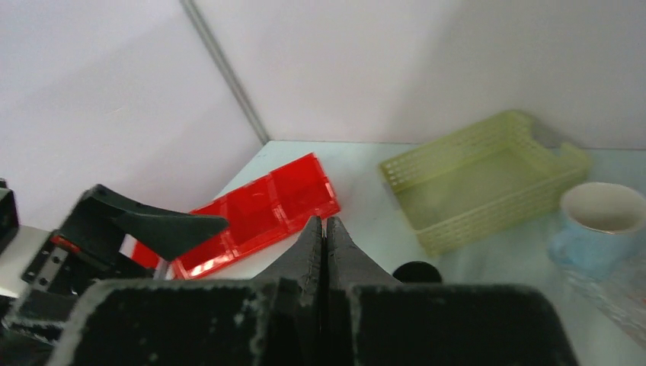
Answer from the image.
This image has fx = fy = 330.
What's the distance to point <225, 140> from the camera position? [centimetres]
roughly 103.2 cm

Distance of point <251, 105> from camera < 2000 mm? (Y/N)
Y

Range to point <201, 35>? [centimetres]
roughly 92.3 cm

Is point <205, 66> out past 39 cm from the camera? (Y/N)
Y

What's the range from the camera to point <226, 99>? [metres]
roughly 1.020 m

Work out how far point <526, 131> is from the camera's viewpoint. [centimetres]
roughly 60.3 cm

